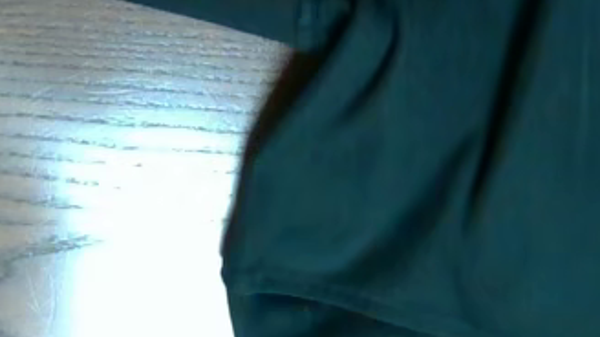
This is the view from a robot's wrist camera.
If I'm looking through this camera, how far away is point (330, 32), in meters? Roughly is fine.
0.20
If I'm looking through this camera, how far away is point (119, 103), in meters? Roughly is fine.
0.20
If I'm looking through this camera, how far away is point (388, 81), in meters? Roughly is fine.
0.21
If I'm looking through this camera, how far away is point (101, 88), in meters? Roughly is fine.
0.19
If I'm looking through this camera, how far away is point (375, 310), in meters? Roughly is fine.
0.25
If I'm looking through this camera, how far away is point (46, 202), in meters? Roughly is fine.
0.20
